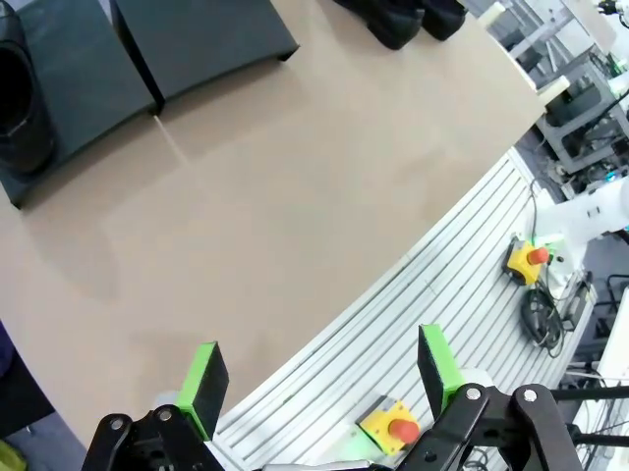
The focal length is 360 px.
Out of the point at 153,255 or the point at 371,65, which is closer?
the point at 153,255

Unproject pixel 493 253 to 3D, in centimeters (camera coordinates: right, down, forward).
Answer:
(41.4, 2.8, 76.5)

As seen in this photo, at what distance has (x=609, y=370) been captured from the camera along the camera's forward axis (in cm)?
69.4

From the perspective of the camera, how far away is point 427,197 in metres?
0.56

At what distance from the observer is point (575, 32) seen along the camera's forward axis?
9.170ft

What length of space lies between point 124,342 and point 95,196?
18.3 cm

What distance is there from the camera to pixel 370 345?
61.2 centimetres

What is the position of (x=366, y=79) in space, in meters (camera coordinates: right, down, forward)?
(0.086, -0.281, 0.574)

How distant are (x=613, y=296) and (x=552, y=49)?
2825 millimetres

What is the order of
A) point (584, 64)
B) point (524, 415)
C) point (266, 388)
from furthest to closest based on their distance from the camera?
point (584, 64) > point (266, 388) > point (524, 415)

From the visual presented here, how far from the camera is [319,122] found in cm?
51.9

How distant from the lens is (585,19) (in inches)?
56.06

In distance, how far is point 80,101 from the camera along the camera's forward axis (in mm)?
327

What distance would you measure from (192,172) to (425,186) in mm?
359

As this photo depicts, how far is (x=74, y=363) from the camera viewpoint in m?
0.33

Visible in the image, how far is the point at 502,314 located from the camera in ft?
2.41

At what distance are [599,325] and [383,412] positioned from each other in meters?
2.26

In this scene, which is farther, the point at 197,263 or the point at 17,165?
the point at 197,263

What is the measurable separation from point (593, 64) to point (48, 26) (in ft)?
8.35

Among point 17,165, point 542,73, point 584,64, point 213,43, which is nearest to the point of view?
point 17,165

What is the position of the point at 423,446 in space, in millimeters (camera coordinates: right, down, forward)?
(28, 53, 79)

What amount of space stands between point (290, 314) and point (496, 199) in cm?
64.0

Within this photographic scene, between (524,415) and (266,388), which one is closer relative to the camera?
(524,415)
